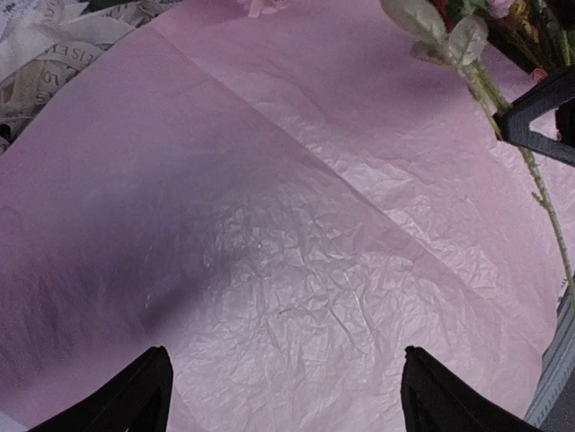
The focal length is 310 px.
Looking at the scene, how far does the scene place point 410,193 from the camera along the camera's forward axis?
244 mm

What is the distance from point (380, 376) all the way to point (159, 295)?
0.17 metres

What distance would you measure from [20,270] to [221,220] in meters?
0.14

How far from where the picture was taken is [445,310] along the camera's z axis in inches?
9.27

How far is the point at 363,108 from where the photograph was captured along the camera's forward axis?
9.76 inches

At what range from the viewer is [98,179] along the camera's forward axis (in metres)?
0.18

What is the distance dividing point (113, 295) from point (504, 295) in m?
0.36

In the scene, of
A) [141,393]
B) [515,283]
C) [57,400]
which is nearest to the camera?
[141,393]

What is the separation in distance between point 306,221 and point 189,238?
0.08 meters

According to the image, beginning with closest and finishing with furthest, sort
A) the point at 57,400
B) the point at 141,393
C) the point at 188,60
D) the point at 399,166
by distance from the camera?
1. the point at 141,393
2. the point at 57,400
3. the point at 188,60
4. the point at 399,166

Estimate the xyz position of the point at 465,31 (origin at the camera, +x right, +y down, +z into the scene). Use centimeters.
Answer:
(9.2, -9.2, 11.9)

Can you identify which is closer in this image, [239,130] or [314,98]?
[239,130]

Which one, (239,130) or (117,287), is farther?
(239,130)

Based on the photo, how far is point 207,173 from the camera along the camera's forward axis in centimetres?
20.2

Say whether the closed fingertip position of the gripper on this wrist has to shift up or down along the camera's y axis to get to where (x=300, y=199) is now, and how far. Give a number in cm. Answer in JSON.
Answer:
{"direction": "up", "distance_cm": 6.1}

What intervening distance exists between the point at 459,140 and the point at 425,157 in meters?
0.06

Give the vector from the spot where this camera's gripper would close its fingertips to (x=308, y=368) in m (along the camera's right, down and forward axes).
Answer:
(0.016, 0.058, 0.102)

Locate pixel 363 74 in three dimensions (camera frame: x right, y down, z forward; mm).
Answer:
(72, -126, 256)

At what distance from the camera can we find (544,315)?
0.917 ft

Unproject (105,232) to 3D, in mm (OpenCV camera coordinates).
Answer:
(-117, 13, 176)

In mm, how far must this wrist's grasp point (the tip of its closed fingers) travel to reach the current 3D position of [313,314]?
114

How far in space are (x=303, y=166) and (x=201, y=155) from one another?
0.241 feet

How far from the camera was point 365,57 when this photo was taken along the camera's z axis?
0.858 feet

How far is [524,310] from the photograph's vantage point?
268mm

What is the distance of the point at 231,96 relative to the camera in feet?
0.71

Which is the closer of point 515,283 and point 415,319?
point 415,319

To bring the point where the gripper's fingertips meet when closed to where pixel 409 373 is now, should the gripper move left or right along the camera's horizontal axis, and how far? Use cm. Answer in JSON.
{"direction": "right", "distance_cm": 4.2}
